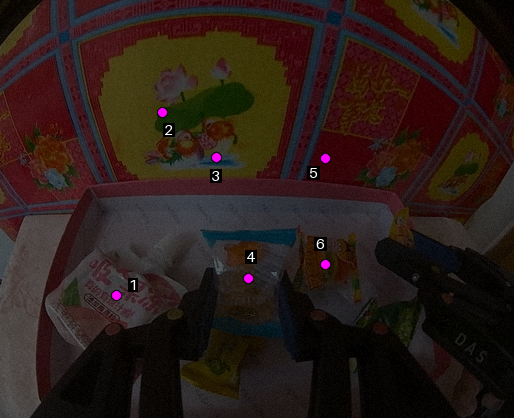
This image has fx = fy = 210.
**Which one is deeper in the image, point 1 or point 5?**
Point 5

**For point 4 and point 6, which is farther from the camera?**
Point 6

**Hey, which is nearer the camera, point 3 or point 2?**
Point 2

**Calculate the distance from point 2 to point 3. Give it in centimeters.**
~4.8cm

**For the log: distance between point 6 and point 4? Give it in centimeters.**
~5.4cm

